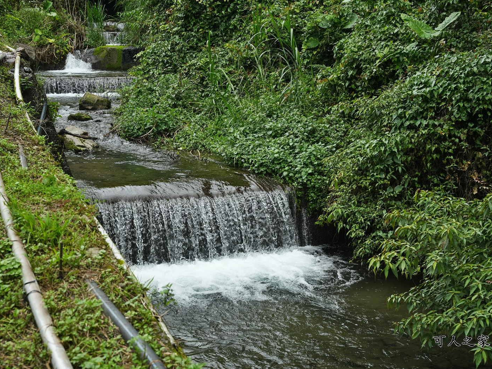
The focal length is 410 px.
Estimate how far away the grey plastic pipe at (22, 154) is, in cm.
478.5
